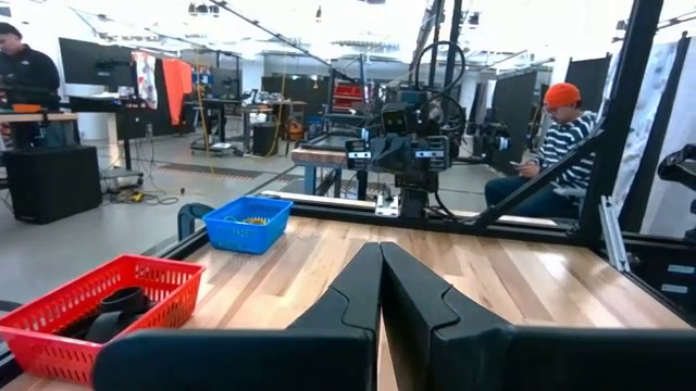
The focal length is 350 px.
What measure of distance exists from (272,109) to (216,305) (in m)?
4.923

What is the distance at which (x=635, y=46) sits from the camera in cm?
61.9

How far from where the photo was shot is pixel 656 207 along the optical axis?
2657 millimetres

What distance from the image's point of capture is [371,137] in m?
0.645

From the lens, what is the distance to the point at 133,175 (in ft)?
12.601

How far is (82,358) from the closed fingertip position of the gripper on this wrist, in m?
0.306

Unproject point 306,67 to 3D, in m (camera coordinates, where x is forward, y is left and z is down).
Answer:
(4.788, 0.600, -1.781)

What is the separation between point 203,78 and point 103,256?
10.629ft

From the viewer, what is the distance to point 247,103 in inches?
193.67

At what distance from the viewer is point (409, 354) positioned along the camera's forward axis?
2.89 inches

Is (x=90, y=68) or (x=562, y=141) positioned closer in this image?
(x=562, y=141)

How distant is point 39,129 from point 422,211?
3564 millimetres

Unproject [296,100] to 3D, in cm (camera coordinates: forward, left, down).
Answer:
(495.2, 75.7, -138.1)

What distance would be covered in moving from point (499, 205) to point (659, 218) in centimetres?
269.5

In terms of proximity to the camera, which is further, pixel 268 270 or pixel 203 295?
pixel 268 270

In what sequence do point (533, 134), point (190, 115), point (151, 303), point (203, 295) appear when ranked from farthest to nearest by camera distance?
point (190, 115) → point (533, 134) → point (203, 295) → point (151, 303)

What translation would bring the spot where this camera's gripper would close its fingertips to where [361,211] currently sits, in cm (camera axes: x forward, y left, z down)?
(71.5, -1.6, 1.0)

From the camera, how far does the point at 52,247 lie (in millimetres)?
2438

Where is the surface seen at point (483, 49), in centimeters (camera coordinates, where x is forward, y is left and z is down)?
(428.4, -162.8, -182.7)

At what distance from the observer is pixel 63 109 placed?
10.935ft

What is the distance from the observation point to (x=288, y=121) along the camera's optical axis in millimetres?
5081

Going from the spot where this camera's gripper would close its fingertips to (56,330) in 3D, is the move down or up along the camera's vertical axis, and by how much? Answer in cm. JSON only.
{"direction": "down", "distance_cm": 10.9}

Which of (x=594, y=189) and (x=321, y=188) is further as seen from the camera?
(x=321, y=188)

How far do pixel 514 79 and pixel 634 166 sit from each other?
1736 mm

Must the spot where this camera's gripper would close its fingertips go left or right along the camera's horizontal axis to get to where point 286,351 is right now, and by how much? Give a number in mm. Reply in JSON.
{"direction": "left", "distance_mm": 16}

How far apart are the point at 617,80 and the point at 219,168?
4817 mm

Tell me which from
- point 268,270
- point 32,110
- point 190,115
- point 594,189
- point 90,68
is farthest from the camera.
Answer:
point 190,115
